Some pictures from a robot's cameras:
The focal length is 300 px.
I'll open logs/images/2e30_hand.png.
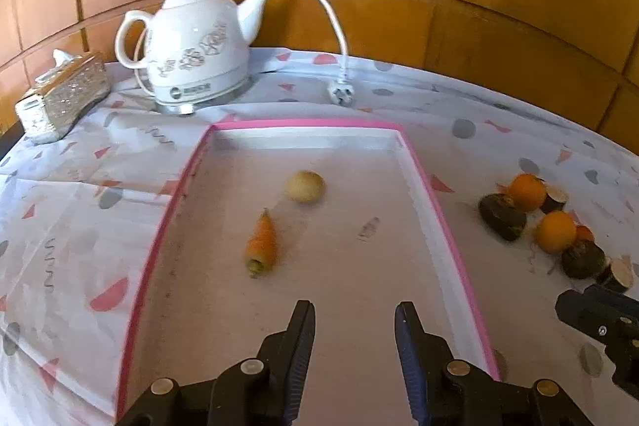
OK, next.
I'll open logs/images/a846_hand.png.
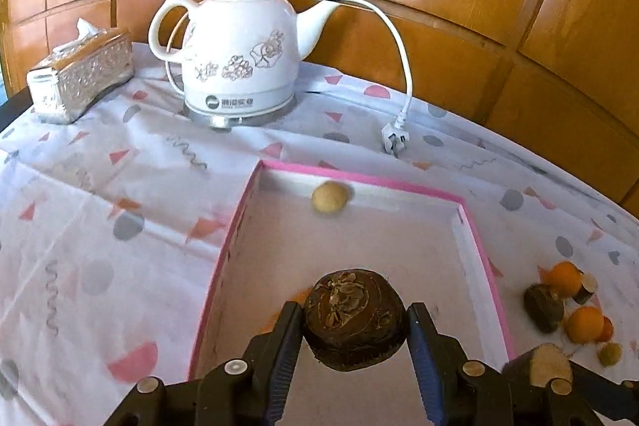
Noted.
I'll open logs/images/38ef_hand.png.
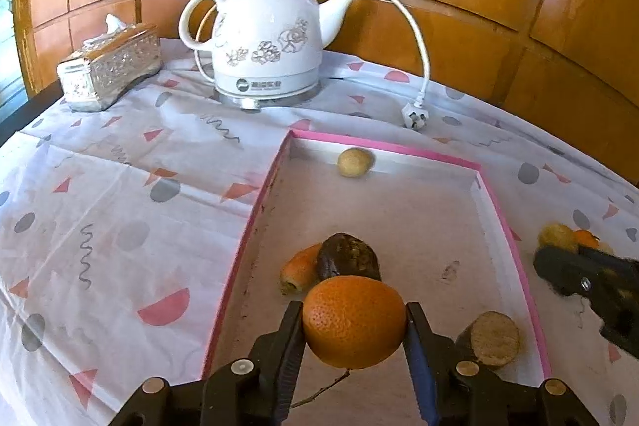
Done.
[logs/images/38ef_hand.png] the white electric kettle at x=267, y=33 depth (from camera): 11.0 inches
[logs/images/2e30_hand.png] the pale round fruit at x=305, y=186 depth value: 9.0 inches
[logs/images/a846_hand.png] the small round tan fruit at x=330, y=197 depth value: 9.5 inches
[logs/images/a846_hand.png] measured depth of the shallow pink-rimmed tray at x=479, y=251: 9.0 inches
